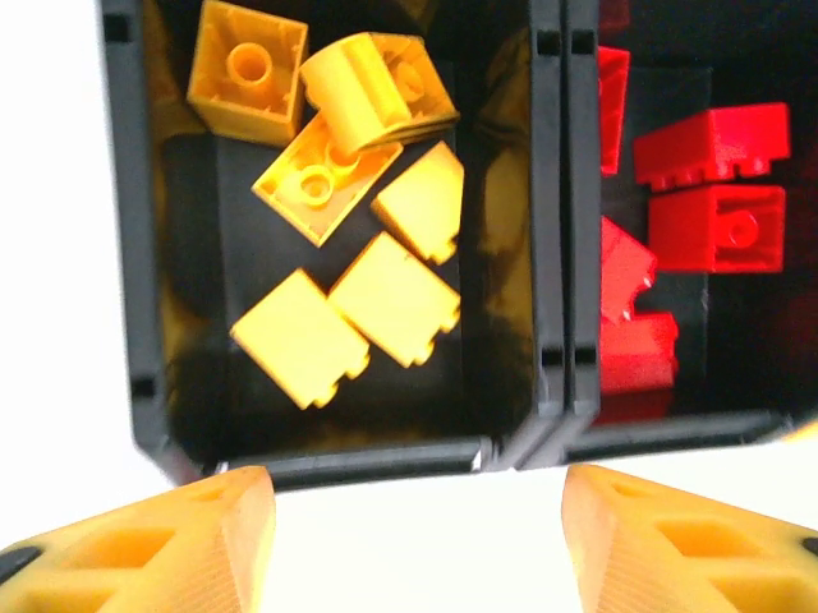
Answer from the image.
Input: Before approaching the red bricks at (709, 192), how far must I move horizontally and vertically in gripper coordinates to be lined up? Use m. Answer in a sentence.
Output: The alignment correction needed for the red bricks at (709, 192) in the gripper's frame is 0.112 metres right and 0.029 metres up.
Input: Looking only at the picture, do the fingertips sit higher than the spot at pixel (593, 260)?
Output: No.
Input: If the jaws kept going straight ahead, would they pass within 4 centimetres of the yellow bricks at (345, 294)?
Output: Yes.
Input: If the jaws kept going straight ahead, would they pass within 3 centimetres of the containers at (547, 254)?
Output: No.
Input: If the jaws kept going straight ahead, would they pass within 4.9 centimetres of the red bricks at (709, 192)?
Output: No.
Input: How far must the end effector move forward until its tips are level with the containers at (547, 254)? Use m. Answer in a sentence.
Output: The along-axis distance from the fingertips to the containers at (547, 254) works out to 0.068 metres.
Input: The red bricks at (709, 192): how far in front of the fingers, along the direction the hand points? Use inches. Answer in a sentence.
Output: Counting only the direction the gripper points, the red bricks at (709, 192) is ahead of the jaw tips by 4.8 inches.
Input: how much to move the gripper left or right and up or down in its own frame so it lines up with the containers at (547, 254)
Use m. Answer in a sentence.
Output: In gripper coordinates, pointing the fingers straight at the containers at (547, 254) calls for a shift of 0.038 metres right and 0.022 metres up.
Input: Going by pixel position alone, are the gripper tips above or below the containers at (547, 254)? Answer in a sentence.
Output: In the photo, the gripper tips are below the containers at (547, 254).
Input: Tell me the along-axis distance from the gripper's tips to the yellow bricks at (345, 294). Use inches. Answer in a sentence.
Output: Ignoring sideways offset, the yellow bricks at (345, 294) is ahead of the fingertips along the gripper's axis by 3.7 inches.
